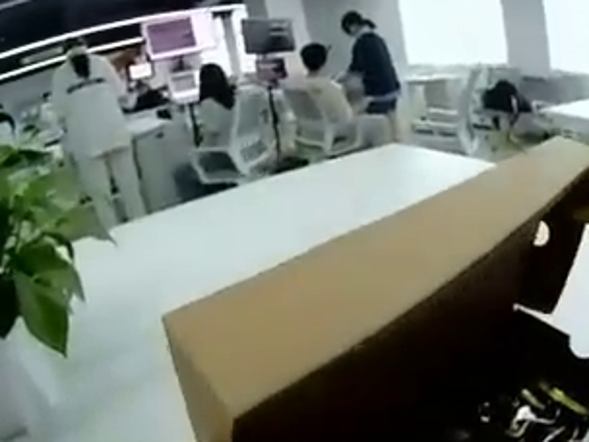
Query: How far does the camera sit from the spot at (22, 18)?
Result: Approximately 14.2 ft
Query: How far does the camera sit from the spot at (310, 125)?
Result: Approximately 11.0 ft
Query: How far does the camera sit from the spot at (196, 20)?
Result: Approximately 10.5 ft
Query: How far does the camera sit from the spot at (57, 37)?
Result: Approximately 17.0 ft
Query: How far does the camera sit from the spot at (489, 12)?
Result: Approximately 14.4 ft
